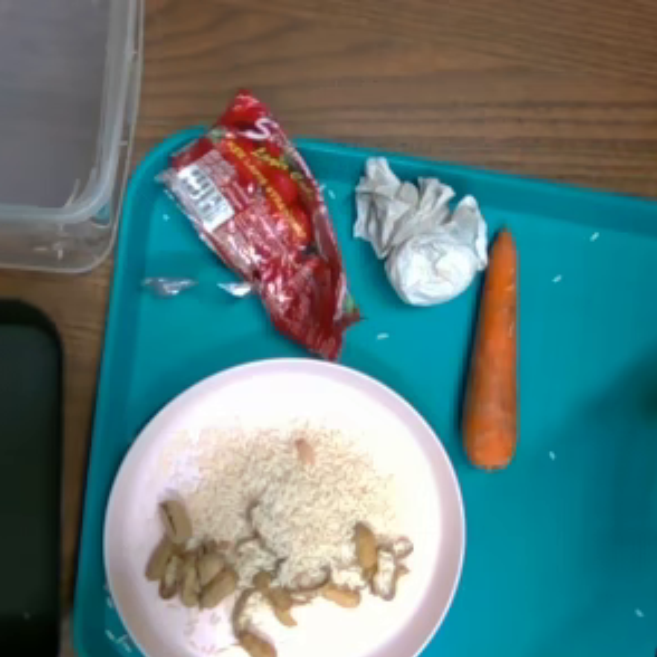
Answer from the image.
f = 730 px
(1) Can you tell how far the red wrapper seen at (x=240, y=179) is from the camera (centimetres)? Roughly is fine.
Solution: Relative to the camera, the red wrapper seen at (x=240, y=179) sits at a depth of 37 centimetres.
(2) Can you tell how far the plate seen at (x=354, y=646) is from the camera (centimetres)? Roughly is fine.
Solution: Relative to the camera, the plate seen at (x=354, y=646) sits at a depth of 39 centimetres.
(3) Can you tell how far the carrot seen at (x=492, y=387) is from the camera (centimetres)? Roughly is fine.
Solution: Relative to the camera, the carrot seen at (x=492, y=387) sits at a depth of 38 centimetres.
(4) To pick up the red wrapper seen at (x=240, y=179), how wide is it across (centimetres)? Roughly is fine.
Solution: The red wrapper seen at (x=240, y=179) is roughly 6 centimetres across.
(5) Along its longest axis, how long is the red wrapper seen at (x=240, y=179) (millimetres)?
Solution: A ruler laid along the red wrapper seen at (x=240, y=179) would read about 118 millimetres.
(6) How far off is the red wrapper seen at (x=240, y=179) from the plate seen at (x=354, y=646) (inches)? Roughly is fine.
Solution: The distance of the plate seen at (x=354, y=646) from the red wrapper seen at (x=240, y=179) is about 10 inches.
